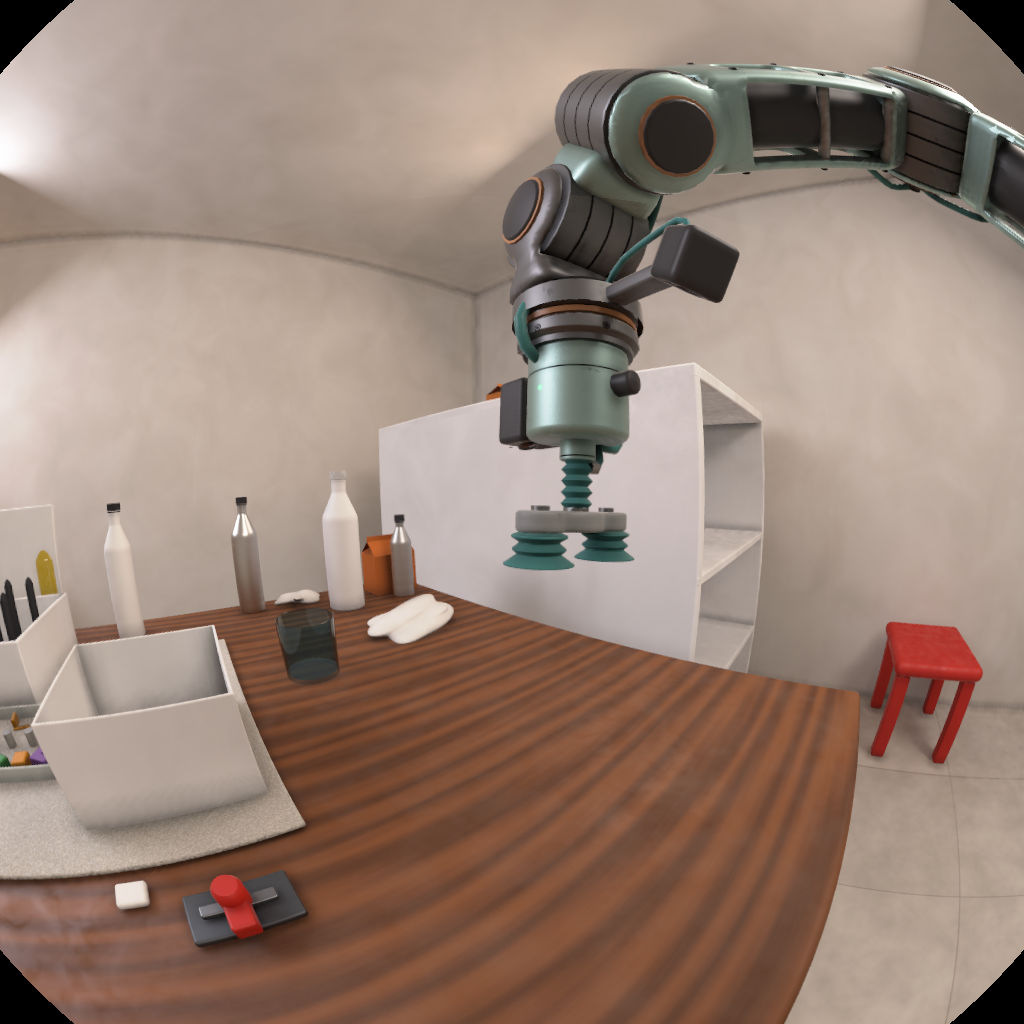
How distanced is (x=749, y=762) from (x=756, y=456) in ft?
4.965

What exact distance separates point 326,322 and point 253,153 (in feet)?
4.074

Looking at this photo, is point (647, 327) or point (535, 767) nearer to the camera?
point (535, 767)

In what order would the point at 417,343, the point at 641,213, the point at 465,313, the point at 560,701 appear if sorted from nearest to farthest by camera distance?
the point at 641,213, the point at 560,701, the point at 417,343, the point at 465,313

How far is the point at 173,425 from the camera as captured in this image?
1622mm

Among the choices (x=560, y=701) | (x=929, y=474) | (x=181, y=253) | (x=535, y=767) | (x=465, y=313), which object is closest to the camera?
(x=535, y=767)

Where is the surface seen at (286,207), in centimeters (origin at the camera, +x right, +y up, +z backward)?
(-122.6, 165.6, -152.8)

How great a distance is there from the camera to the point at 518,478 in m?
1.287

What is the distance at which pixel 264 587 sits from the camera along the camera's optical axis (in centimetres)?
205.1

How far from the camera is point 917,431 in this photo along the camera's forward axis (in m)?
1.123

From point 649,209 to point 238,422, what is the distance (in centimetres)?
239.5

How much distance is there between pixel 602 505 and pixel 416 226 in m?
2.081

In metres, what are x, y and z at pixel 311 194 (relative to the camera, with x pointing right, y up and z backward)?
(-1.046, 1.656, -1.478)

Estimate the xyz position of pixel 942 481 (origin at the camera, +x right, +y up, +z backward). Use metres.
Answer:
(1.881, 0.133, -1.050)

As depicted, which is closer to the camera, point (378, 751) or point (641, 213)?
point (641, 213)

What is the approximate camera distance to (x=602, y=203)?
0.164m

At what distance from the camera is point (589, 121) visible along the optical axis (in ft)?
0.422

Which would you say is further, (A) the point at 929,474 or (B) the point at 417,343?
(B) the point at 417,343

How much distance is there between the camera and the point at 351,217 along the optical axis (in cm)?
176.9

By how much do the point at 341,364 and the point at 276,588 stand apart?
1.449m

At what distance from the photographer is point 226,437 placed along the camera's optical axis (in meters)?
1.856

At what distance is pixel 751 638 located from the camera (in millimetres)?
1568

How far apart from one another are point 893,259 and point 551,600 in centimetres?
222.8
